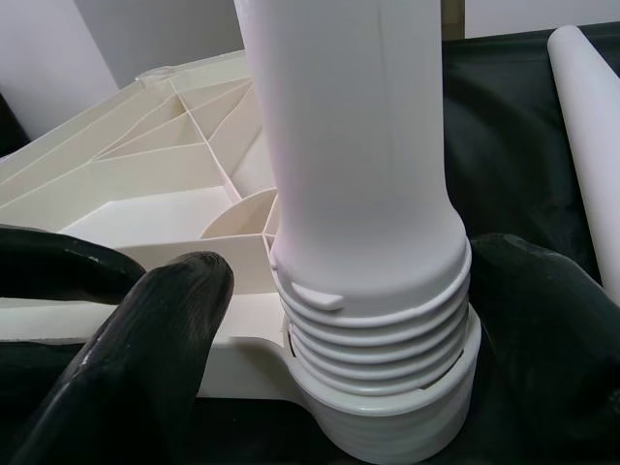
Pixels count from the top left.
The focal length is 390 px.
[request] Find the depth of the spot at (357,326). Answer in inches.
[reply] 3.0 in
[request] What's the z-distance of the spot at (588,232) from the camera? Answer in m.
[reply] 0.175 m
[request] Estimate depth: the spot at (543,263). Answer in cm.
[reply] 7.2 cm
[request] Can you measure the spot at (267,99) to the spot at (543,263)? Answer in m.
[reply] 0.058 m
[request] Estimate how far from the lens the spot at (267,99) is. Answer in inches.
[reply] 2.7 in
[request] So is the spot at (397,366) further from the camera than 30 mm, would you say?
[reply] yes
